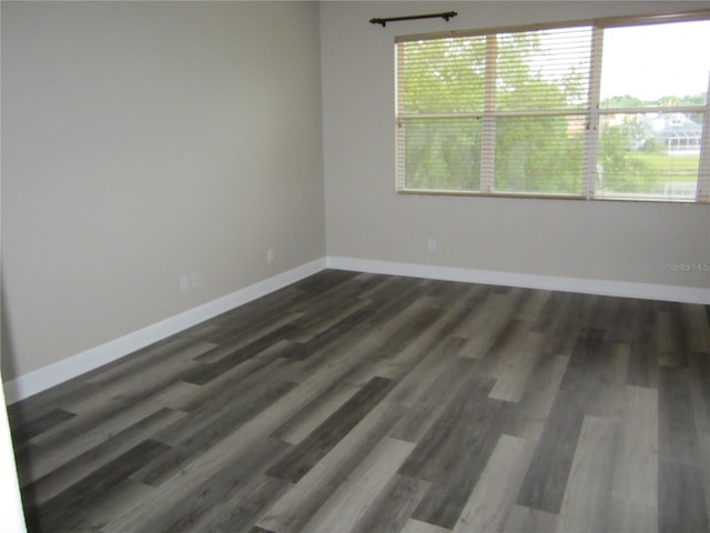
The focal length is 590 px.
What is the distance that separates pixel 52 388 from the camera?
11.1ft

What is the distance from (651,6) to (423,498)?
4.09 m

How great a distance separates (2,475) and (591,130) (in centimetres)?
495

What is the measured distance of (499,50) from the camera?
5.03 meters

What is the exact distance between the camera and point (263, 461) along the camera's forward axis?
8.52 ft

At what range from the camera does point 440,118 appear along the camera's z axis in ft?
17.7

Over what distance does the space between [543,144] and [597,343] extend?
1.92 metres

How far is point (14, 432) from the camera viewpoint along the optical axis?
2900 mm

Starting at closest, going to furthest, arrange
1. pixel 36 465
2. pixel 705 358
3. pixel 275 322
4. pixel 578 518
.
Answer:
pixel 578 518
pixel 36 465
pixel 705 358
pixel 275 322

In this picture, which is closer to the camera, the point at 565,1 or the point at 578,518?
the point at 578,518

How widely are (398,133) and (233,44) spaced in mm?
1765

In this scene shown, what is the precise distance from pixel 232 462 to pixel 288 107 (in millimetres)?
3592

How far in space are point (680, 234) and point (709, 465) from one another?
104 inches

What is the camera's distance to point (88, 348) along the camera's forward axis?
11.9 feet

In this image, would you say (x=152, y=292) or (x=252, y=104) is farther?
(x=252, y=104)

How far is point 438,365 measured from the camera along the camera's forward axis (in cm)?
360

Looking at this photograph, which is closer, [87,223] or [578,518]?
[578,518]

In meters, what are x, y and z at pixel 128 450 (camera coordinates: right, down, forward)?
(-1.05, 0.85, 2.71)

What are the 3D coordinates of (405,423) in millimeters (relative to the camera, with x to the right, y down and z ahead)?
(251, 780, 2914)

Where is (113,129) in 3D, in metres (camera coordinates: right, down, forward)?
(-1.50, -0.85, 3.64)

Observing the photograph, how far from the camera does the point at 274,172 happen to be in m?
5.23

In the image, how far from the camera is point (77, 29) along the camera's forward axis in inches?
132

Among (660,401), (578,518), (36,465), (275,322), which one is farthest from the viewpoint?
(275,322)
